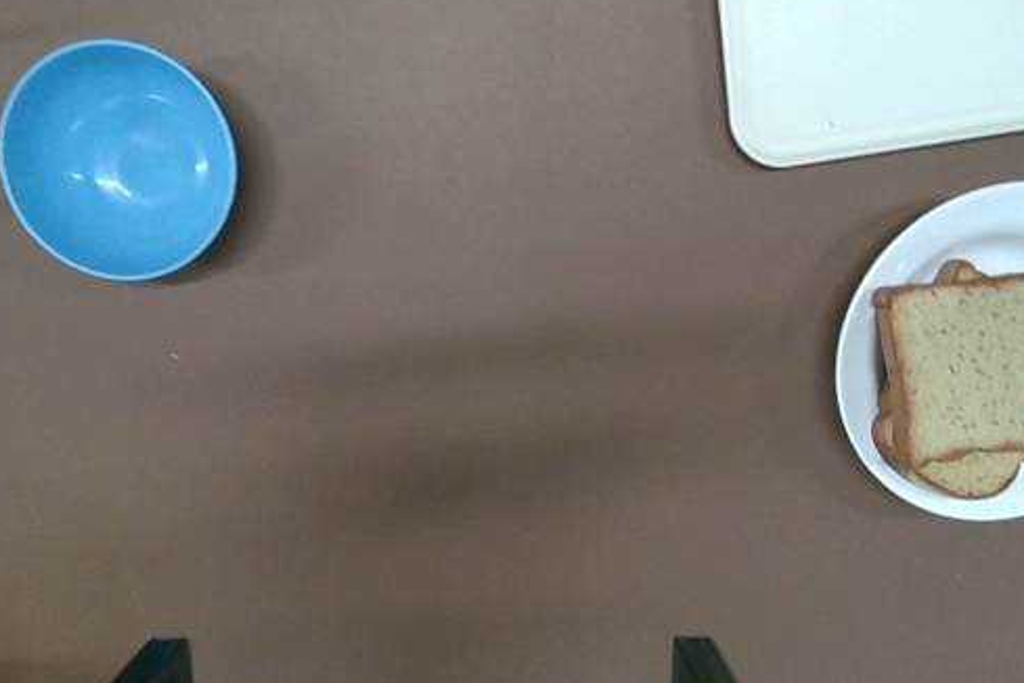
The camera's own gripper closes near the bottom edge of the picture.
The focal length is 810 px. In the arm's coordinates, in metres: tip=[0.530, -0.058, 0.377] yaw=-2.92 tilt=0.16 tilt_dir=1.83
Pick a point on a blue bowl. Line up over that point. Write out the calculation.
Blue bowl: pixel (118, 160)
Where the gripper would land: (466, 303)
Gap right in the picture ≈ -0.215 m
Gap up in the picture ≈ 0.096 m
Picture right, in the arm's axes = (cos(yaw), sin(yaw)) = (cos(-2.92), sin(-2.92)) = (-0.976, -0.220)
Picture up, in the arm's axes = (-sin(yaw), cos(yaw)) = (0.220, -0.976)
Move = gap right × picture right + gap up × picture up = -0.215 × (-0.976, -0.220) + 0.096 × (0.220, -0.976) = (0.231, -0.046) m
New position = tip + move = (0.530, -0.058) + (0.231, -0.046) = (0.761, -0.104) m
Distance to move = √(0.231² + (-0.046)²) = 0.236 m
Lined up already (within 0.02 m)? 0.236 ≥ 0.02, so no
